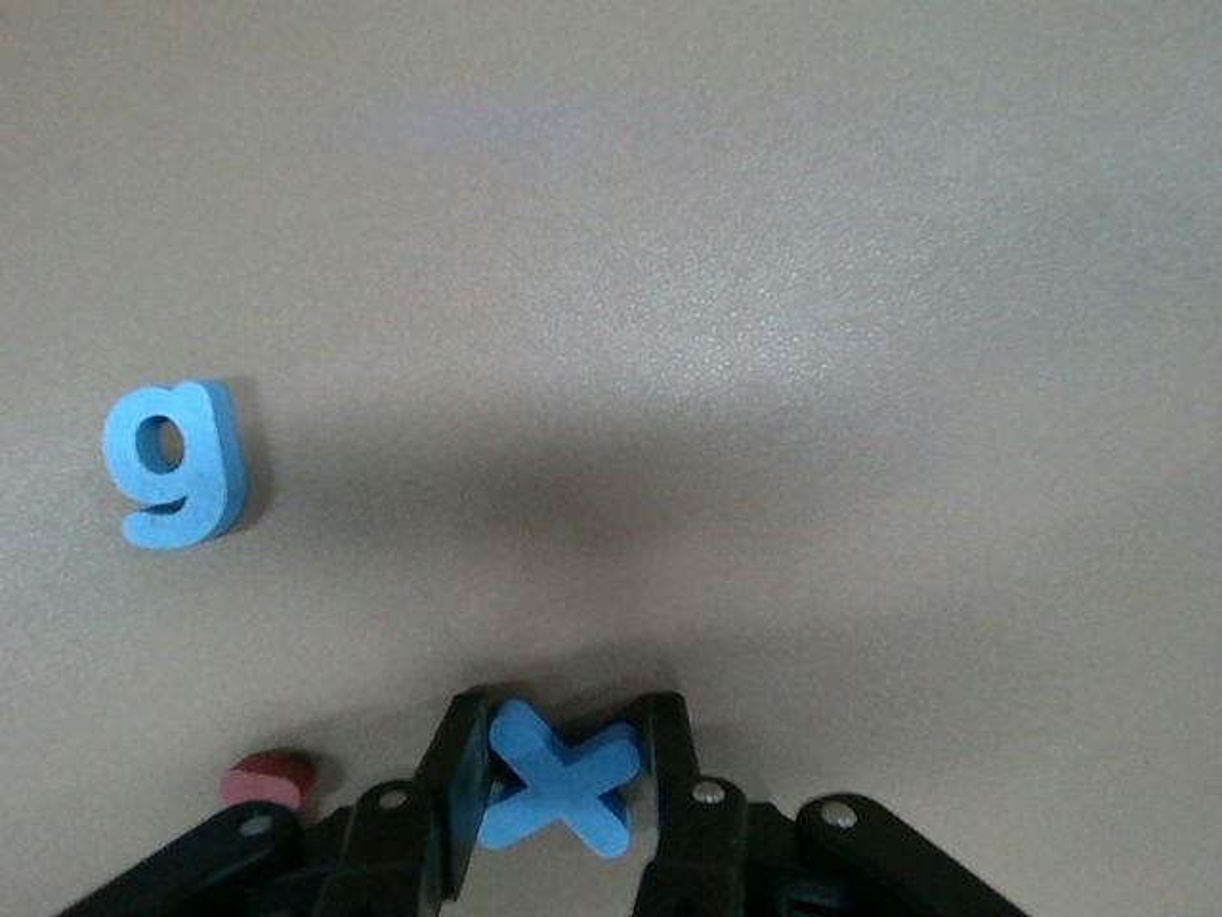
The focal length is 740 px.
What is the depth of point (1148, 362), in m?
0.147
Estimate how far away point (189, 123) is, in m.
0.145
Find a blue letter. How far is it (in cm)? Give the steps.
Location: (197, 497)
Endpoints: (160, 389), (189, 545)
Apparent size = sqrt((189 - 160)**2 + (545 - 389)**2) = 159 px
Physical size ~ 3.1 cm
Depth = focal length * physical size / apparent size = 740 * 3.1 / 159 = 14.4 cm
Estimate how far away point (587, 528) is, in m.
0.150
